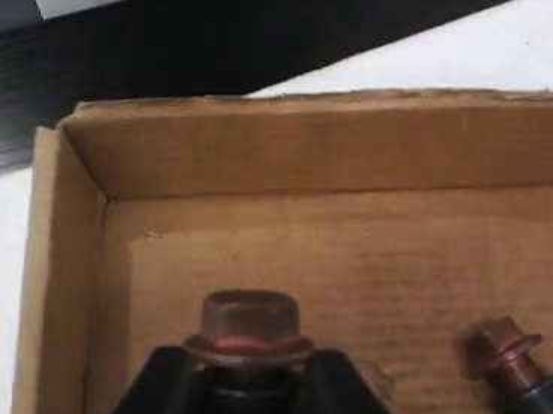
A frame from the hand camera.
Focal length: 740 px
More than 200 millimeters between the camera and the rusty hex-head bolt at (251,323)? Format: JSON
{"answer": false}
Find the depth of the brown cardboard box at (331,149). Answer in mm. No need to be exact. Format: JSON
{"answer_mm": 204}
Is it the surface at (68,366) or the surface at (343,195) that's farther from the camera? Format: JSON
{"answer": "surface at (343,195)"}
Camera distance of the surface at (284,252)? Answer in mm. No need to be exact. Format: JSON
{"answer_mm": 212}
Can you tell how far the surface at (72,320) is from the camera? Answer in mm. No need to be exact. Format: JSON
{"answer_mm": 178}
